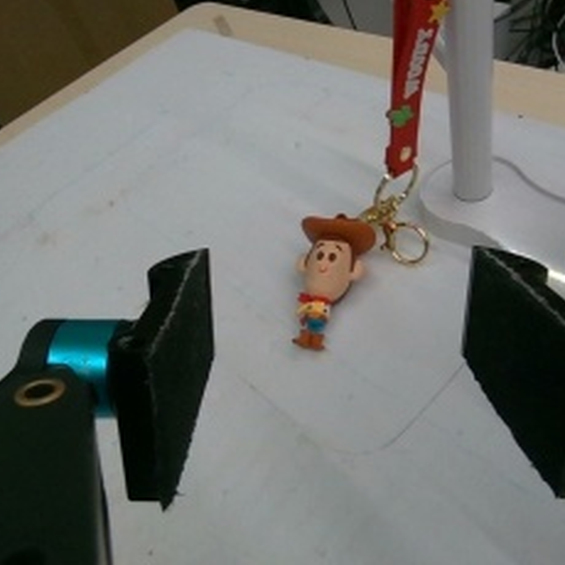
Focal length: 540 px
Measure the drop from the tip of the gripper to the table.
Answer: ~13.3 centimeters
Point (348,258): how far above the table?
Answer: ~1.8 centimeters
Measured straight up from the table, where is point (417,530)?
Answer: ~0.0 centimeters
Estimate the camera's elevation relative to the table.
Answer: ~22.0 centimeters
